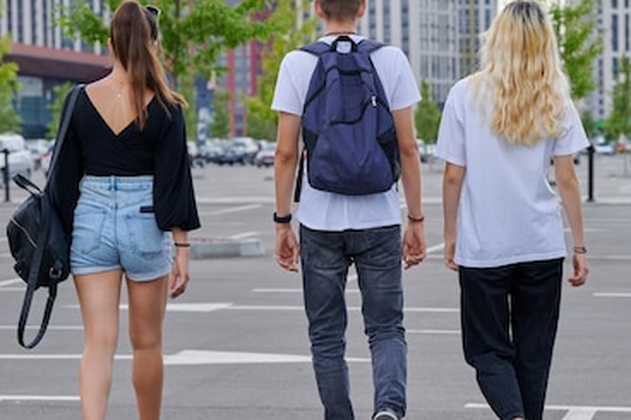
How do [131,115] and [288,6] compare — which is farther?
[288,6]

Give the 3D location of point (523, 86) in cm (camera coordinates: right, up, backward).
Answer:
(76, 45, -592)

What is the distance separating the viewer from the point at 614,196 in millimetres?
39864

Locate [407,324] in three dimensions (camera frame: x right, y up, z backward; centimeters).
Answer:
(67, -84, -1184)

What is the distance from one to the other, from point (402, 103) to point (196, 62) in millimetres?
17155

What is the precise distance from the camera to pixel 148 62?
6.13 meters

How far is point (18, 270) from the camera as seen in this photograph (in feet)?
20.3

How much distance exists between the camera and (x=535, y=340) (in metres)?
6.03

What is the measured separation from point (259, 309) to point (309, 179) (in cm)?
717

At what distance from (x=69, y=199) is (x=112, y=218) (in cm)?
18

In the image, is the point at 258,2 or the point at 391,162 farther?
the point at 258,2

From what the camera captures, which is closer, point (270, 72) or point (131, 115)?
point (131, 115)

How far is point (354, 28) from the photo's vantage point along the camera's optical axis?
6.14 metres

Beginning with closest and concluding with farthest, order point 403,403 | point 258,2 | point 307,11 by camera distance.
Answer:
point 403,403 → point 258,2 → point 307,11

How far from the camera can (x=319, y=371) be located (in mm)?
6171

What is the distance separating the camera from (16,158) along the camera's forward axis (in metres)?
50.7

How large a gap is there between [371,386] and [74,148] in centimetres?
297

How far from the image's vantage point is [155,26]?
244 inches

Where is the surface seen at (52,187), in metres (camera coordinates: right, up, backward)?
(-0.98, 0.08, -6.13)

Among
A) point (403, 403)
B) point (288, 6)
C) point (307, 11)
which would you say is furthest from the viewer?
point (307, 11)

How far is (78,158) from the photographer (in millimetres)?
6192

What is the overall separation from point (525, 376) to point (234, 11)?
17501mm

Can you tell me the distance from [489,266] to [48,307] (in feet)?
5.72
